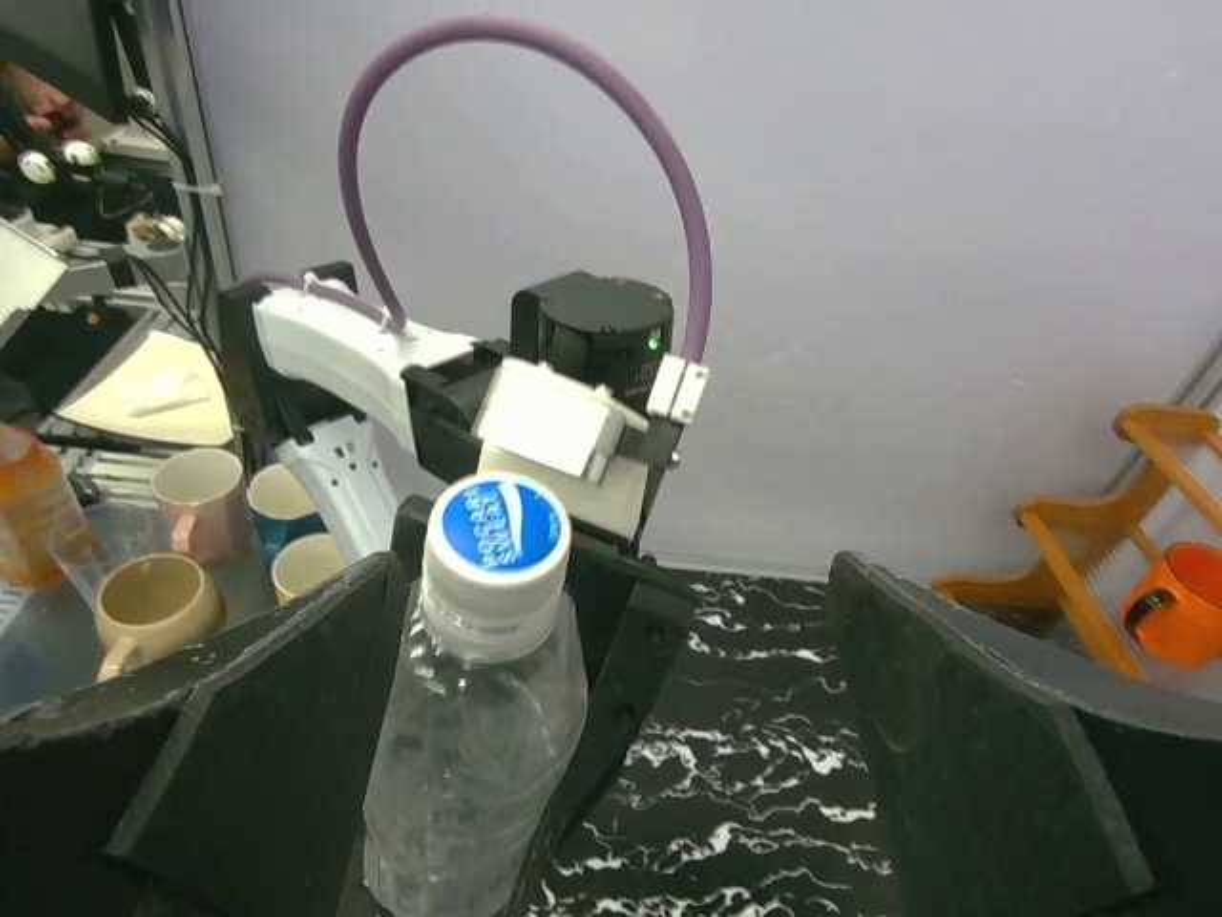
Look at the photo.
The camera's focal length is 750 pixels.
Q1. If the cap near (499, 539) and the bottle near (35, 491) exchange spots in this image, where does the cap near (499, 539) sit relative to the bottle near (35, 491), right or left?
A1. Left.

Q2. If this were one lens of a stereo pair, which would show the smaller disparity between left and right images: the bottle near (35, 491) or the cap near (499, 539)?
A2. The bottle.

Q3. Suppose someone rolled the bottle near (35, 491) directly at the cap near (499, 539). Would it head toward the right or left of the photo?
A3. Right.

